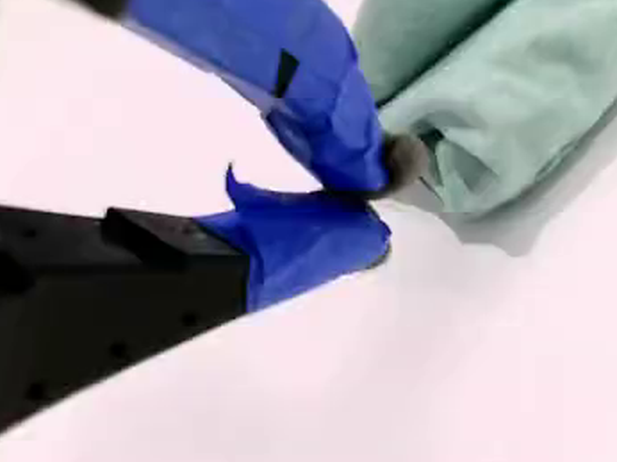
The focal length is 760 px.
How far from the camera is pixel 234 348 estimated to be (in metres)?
0.284

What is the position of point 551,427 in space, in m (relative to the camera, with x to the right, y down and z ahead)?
(0.058, 0.052, 0.177)

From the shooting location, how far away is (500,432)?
185mm

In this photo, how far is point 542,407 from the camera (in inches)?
7.22

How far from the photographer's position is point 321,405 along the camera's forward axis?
0.762 feet

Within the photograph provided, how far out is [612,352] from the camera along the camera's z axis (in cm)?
18.4

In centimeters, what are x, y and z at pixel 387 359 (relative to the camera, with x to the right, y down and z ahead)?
(2.4, 4.3, 23.1)

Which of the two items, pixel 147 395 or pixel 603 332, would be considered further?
pixel 147 395

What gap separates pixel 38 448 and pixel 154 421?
53 millimetres

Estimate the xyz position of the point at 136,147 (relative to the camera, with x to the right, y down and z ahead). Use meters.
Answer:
(-0.088, -0.049, 0.436)

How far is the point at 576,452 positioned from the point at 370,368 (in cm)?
7.9

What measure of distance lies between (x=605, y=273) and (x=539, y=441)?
0.195ft

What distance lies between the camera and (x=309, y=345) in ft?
0.854

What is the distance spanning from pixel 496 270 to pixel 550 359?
0.047m

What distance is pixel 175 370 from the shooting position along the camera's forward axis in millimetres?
296

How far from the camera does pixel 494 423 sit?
0.188 metres

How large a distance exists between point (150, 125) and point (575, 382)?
0.318 meters

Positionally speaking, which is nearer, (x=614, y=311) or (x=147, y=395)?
(x=614, y=311)

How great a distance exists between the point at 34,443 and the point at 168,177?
0.506 feet

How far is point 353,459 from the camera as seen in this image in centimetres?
20.8
